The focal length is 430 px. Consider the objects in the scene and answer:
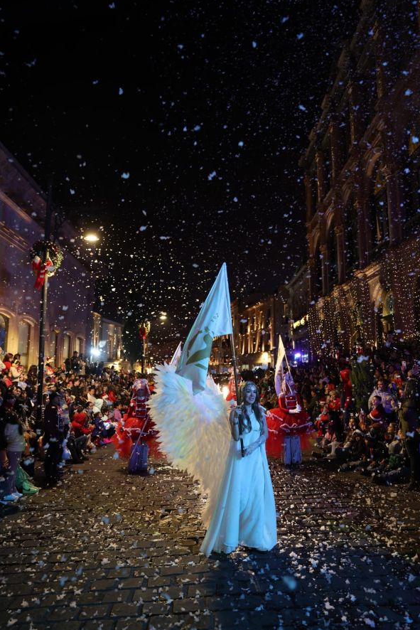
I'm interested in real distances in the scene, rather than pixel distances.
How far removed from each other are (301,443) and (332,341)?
945 inches

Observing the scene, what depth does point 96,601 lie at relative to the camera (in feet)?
14.1

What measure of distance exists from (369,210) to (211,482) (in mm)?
24966

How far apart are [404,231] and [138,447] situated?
692 inches

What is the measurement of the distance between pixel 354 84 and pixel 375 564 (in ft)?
104

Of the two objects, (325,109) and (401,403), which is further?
(325,109)

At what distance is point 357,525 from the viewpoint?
6280 mm

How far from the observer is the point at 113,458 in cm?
1272

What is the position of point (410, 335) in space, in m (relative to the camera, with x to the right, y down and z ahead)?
(9.32, 0.94, 20.00)

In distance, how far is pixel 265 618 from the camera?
12.9 feet

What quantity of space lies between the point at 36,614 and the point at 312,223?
39.7m

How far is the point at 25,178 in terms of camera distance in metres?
21.8

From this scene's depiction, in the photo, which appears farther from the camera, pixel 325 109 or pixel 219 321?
pixel 325 109

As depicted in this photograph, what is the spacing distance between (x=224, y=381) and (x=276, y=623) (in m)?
34.6

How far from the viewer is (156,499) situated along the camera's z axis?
26.1 ft

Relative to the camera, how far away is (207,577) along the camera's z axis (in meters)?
4.73

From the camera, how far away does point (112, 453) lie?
13880 mm

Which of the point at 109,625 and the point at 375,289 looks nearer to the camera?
the point at 109,625

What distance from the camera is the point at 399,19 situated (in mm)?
22118

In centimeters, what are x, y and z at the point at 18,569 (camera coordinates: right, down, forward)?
(-219, 291, 503)

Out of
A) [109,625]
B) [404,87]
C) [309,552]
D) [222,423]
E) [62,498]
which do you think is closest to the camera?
[109,625]

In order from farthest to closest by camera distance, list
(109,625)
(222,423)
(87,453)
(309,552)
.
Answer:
(87,453)
(222,423)
(309,552)
(109,625)

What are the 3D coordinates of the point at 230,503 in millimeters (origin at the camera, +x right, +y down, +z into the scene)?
(257, 2333, 5401)
